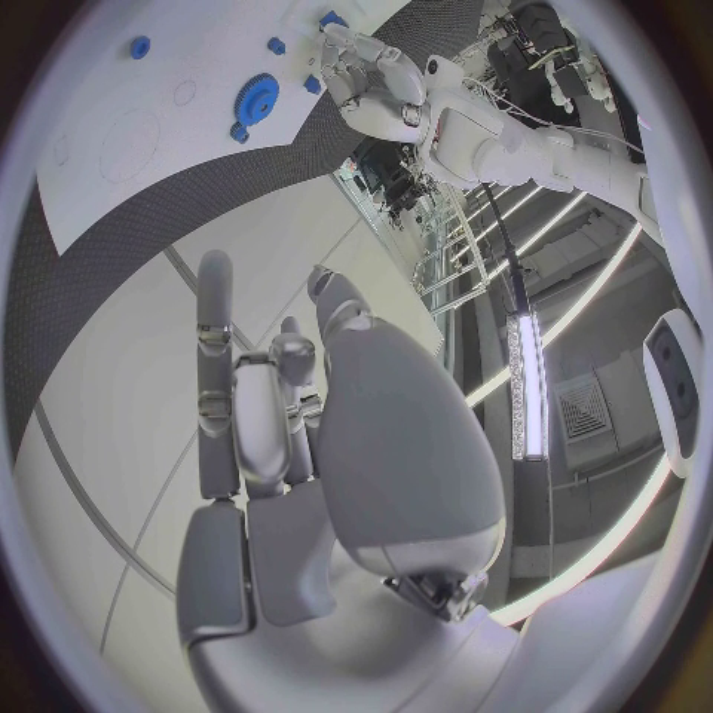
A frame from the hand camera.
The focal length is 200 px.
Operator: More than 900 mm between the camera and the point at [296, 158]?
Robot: No.
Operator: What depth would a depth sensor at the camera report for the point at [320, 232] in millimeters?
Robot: 1263
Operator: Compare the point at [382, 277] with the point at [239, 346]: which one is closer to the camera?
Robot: point at [239, 346]
